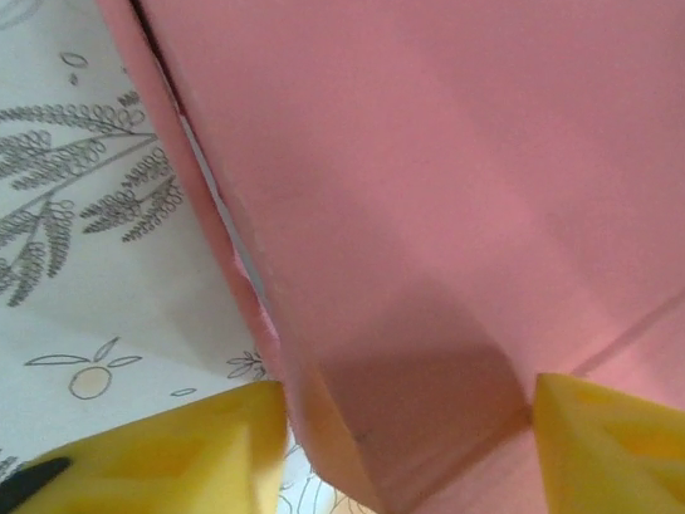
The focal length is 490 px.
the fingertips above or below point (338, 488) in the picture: Above.
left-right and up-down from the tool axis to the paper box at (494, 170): Right: 2 centimetres, then up: 4 centimetres.
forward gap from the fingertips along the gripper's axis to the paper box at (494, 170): 3 centimetres.
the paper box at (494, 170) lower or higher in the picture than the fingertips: Higher.
